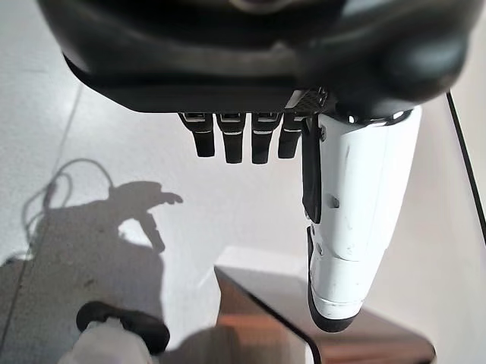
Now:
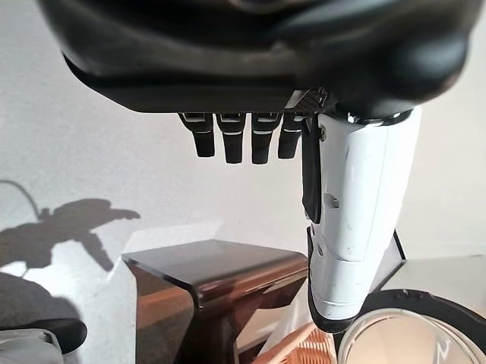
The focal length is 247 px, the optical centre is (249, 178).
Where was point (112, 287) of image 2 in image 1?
[199, 296]
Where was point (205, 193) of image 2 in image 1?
[297, 224]
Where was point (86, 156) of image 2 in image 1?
[205, 167]
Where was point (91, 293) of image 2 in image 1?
[182, 297]
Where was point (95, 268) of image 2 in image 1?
[190, 273]
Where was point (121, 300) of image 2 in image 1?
[204, 312]
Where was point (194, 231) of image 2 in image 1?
[280, 261]
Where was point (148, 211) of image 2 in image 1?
[243, 230]
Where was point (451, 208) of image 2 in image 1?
out of view
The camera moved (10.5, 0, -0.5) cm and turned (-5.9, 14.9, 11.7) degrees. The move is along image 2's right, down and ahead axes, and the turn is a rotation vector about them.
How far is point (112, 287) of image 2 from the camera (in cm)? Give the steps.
Match in image 1: (199, 296)
Lens distortion: small
Without the rotation = (199, 296) rotated by (5.9, -14.9, -11.7) degrees = (156, 288)
Disparity in x = 156 - 112 = 44 px
Pixels from centre = 156 - 249 = -93 px
Depth = (focal length * move right - pixels from centre * move ahead) / disparity = (247 * 10.5 - (-93) * (-0.5)) / 44 = (2593.5 - 46.5) / 44 = 2547 / 44 = 57.9 cm
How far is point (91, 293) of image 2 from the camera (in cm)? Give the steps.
Match in image 1: (182, 297)
Lens distortion: small
Without the rotation = (182, 297) rotated by (5.9, -14.9, -11.7) degrees = (137, 295)
Disparity in x = 137 - 91 = 46 px
Pixels from centre = 137 - 249 = -112 px
Depth = (focal length * move right - pixels from centre * move ahead) / disparity = (247 * 10.5 - (-112) * (-0.5)) / 46 = (2593.5 - 56) / 46 = 2537.5 / 46 = 55.2 cm
